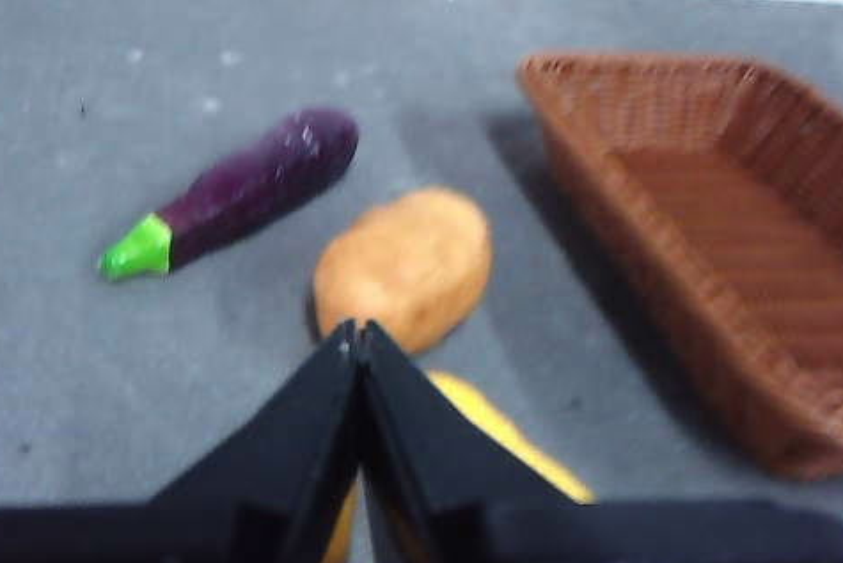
Q1. Give me the width of the eggplant, please. Report lengths in mm. Just the number.
A1. 37

Q2. From the camera, how far is the basket? Report lengths in mm. Just the number.
A2. 482

Q3. Which is farther from the spot the photo was taken from, the tan potato near (409, 267) or the eggplant?
A3. eggplant

Q4. Can you estimate how far the eggplant near (263, 182) is from the tan potato near (409, 267)? Report lengths in mm. Just the number.
A4. 111

